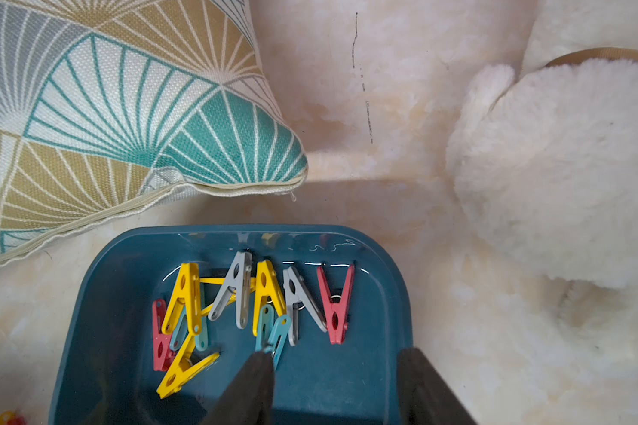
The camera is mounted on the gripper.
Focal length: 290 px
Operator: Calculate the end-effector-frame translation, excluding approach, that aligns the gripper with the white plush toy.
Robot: Move 0.116 m right and 0.051 m up to align with the white plush toy.
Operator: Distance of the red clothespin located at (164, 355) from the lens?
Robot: The red clothespin located at (164, 355) sits about 0.249 m away.
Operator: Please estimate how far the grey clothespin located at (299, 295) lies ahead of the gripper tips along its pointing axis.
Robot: Something like 0.118 m.
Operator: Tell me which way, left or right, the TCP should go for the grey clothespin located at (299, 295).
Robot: The grey clothespin located at (299, 295)? left.
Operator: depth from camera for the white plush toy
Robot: That's 0.134 m.
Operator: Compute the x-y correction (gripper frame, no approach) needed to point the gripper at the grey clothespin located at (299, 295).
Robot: Aligning the claw with the grey clothespin located at (299, 295) in the gripper's frame takes 0.028 m left and 0.076 m down.
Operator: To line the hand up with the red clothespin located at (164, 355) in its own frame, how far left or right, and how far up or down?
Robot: To line the gripper up with the red clothespin located at (164, 355) in its own frame, it should move 0.146 m left and 0.129 m down.
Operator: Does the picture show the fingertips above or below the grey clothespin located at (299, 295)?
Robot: The fingertips appear below the grey clothespin located at (299, 295) in the picture.
